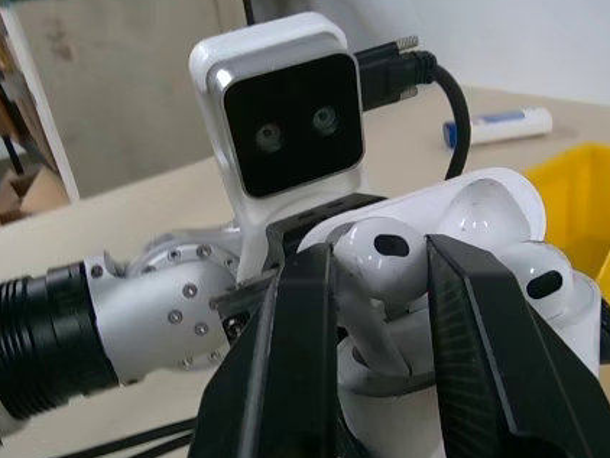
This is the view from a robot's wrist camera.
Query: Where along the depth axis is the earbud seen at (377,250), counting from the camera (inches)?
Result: 3.9in.
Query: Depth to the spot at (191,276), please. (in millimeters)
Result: 236mm.
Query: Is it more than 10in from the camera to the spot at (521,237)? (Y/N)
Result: N.
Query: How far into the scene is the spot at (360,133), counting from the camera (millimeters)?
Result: 193mm.
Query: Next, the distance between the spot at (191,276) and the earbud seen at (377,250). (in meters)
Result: 0.151m.
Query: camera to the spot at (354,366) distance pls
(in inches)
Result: 4.1in.
